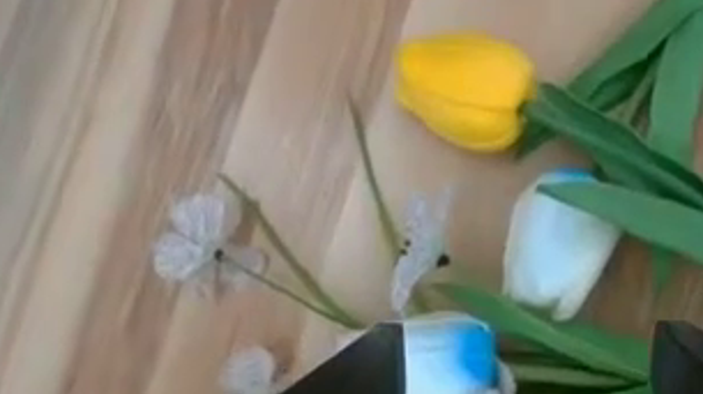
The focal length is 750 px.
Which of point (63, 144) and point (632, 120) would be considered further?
point (63, 144)

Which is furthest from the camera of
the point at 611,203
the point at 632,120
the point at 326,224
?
the point at 326,224

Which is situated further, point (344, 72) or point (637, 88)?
point (344, 72)

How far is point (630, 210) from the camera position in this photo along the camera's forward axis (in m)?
0.197

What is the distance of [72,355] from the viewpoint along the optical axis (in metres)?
0.265

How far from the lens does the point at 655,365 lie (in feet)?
0.326

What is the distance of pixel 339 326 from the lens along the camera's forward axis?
250 millimetres

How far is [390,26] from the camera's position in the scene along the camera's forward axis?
25.8 centimetres

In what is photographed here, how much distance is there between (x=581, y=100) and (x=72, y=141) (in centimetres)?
17.2

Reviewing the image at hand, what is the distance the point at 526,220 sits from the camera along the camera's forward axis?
0.700 feet

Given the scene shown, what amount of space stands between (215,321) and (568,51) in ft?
0.489

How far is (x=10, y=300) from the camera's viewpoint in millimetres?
271

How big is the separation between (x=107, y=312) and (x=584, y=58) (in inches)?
7.16

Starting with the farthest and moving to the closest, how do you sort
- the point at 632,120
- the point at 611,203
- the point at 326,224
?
the point at 326,224
the point at 632,120
the point at 611,203

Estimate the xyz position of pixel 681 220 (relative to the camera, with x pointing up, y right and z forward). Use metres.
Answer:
(-0.006, 0.093, 0.199)

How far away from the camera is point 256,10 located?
26.6 cm

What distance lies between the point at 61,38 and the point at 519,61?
6.28 inches

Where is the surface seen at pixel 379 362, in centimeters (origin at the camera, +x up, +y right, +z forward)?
(-2.0, 0.4, 8.9)

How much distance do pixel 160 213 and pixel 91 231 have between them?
0.024 meters

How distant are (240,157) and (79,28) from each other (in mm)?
73

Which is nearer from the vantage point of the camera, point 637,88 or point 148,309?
point 637,88

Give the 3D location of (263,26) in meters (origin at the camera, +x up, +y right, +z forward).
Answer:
(0.058, -0.029, 0.265)

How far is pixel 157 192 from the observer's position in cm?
26.6
